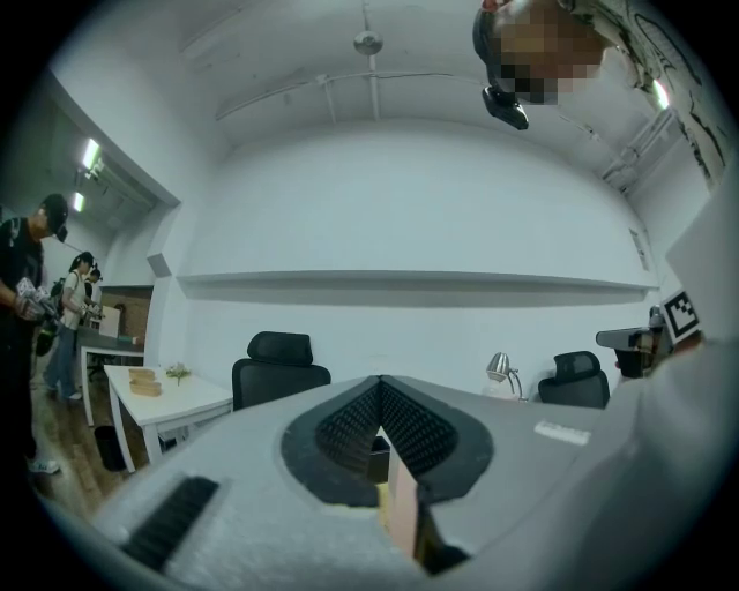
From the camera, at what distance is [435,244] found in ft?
2.78

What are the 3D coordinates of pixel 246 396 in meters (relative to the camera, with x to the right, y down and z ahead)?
(-0.642, 0.526, 0.680)

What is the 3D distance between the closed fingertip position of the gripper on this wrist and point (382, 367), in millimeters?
811

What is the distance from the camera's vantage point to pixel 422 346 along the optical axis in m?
0.86

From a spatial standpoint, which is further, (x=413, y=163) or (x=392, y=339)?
(x=413, y=163)

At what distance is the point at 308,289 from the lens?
982mm

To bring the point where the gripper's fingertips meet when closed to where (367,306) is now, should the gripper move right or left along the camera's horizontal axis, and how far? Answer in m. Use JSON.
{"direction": "left", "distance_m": 0.045}

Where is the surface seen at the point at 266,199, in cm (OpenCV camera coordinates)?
(-76.5, -65.8, 102.9)

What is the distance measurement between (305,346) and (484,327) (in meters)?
0.96

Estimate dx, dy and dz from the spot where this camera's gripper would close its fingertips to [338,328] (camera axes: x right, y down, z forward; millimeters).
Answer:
(-199, 143, 804)

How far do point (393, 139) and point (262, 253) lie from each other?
1.29m

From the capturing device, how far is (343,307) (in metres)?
0.94

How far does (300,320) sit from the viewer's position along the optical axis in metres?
0.94

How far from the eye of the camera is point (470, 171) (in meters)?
0.99

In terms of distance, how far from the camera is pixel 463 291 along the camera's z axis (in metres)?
0.92

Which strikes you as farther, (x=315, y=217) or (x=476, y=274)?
(x=315, y=217)

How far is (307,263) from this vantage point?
0.86 m

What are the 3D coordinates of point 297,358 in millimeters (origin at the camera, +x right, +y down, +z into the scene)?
(-387, 334, 801)

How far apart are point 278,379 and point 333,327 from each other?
38.6cm

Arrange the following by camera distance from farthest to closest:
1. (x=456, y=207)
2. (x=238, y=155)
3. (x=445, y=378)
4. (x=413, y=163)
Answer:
(x=238, y=155) > (x=413, y=163) > (x=456, y=207) > (x=445, y=378)

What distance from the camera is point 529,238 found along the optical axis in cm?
82.7

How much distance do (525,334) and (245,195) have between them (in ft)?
7.08

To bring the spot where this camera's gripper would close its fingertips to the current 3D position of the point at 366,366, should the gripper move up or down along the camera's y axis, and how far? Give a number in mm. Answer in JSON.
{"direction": "down", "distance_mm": 331}

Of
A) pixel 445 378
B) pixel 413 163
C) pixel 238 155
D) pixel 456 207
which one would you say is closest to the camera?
pixel 445 378

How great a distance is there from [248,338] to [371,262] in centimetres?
88.4

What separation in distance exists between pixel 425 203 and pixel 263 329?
1211mm

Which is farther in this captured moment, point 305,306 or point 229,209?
point 229,209
